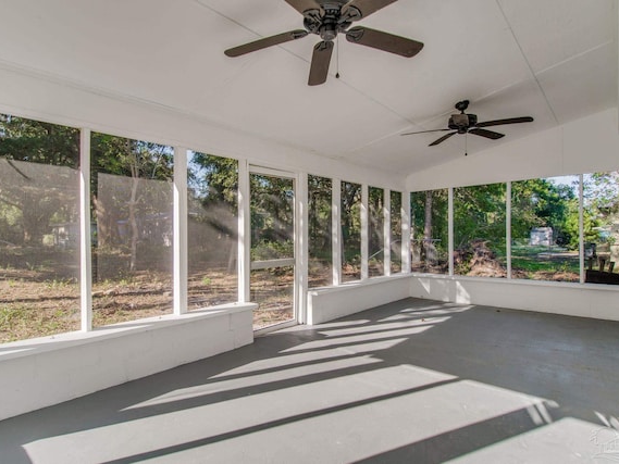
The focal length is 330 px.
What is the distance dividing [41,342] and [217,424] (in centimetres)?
155

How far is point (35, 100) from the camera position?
103 inches

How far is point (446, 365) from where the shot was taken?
3.41m

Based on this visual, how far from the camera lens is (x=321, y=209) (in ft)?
17.8

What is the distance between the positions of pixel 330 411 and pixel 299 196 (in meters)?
3.13

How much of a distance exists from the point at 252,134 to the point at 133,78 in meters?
1.64

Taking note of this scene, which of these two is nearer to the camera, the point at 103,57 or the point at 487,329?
the point at 103,57

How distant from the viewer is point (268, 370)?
330cm

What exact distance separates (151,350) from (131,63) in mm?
2551

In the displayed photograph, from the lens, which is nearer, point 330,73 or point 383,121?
point 330,73

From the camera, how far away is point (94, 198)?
301 centimetres

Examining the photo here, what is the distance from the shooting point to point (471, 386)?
2.95 meters

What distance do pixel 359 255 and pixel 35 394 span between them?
4.80m

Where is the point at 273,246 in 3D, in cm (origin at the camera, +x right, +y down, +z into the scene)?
(-51, 20, 468)

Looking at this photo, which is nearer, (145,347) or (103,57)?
(103,57)

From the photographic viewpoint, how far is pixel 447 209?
22.5 ft

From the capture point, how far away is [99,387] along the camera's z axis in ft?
9.34

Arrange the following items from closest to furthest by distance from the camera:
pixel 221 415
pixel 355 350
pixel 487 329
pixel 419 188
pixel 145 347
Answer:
pixel 221 415 < pixel 145 347 < pixel 355 350 < pixel 487 329 < pixel 419 188

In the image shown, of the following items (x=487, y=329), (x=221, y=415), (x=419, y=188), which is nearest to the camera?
(x=221, y=415)

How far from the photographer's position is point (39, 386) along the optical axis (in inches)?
100

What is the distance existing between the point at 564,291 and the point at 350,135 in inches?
173

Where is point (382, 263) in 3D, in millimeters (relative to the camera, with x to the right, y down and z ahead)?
(1454, 632, 6689)

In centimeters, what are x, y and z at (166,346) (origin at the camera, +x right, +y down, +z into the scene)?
(-143, 115, 331)
